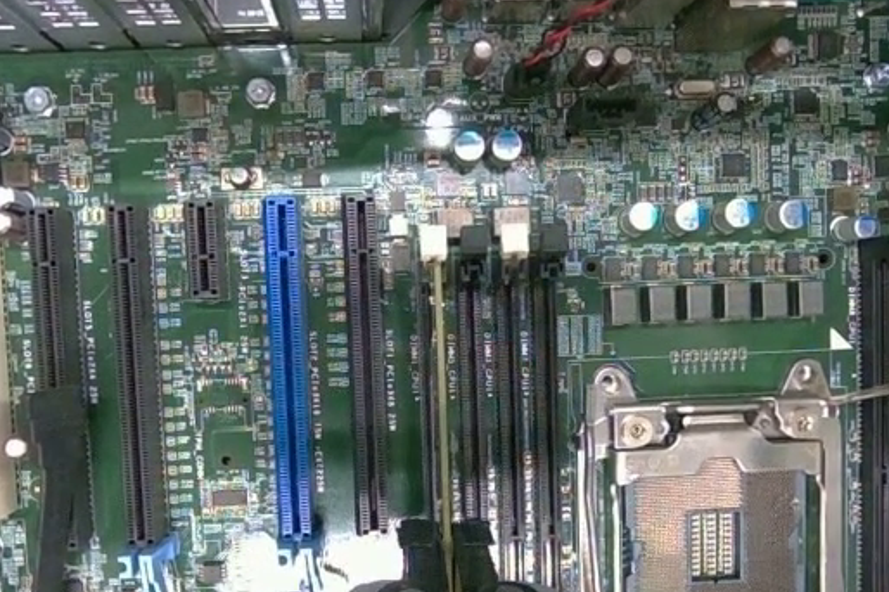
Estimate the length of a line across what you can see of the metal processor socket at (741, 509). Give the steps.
Actual size ≈ 6.5 cm
Edge pixels: (619, 512), (840, 508)
Size in the image = √((840 − 619)² + (512 − 508)²) = 221 px
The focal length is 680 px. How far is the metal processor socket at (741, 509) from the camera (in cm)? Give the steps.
Depth = focal length × actual size / size in the image = 680 × 6.5 / 221 = 20.0 cm
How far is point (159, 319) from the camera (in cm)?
18.5
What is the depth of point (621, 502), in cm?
18.9
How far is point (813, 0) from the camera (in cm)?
18.7
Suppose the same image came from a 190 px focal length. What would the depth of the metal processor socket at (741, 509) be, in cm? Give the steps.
Depth = focal length × actual size / size in the image = 190 × 6.5 / 221 = 5.6 cm
